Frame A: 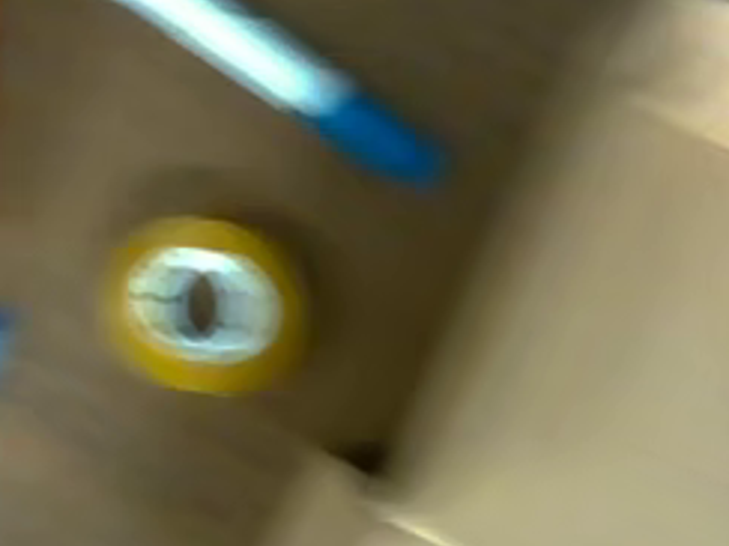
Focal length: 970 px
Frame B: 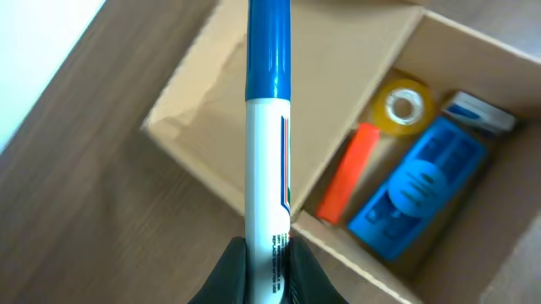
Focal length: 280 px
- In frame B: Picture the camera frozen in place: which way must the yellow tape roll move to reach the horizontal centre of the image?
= left
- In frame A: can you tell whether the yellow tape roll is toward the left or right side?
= left
